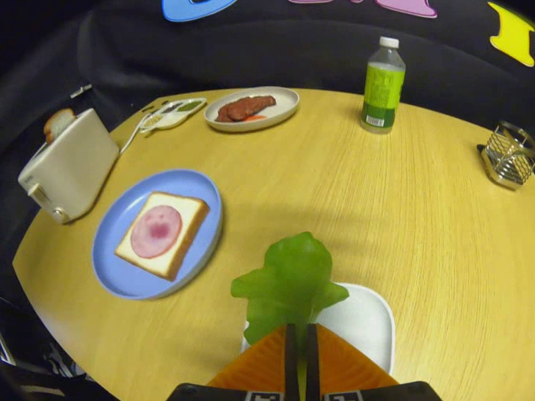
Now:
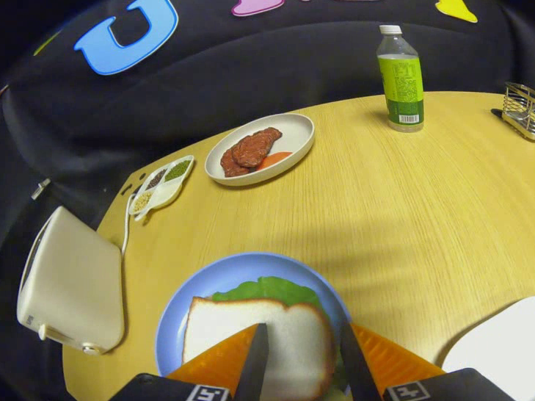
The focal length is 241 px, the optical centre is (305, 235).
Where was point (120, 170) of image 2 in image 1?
[150, 93]
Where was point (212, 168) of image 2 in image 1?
[211, 112]
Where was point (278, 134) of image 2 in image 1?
[272, 102]
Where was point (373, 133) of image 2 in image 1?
[342, 124]
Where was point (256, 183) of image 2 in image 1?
[231, 131]
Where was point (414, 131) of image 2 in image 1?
[376, 133]
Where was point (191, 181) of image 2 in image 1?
[194, 117]
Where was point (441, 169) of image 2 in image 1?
[368, 164]
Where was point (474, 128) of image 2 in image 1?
[438, 150]
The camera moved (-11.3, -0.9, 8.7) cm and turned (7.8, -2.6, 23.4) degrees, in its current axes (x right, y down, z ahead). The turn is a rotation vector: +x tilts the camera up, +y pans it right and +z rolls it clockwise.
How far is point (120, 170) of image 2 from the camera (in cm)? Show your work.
Same point in image 1: (150, 93)
Lens distortion: too large to triangulate
Depth ≈ 62.6 cm
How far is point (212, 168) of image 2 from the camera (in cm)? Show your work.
Same point in image 1: (211, 112)
Lens distortion: too large to triangulate
Depth ≈ 39.1 cm
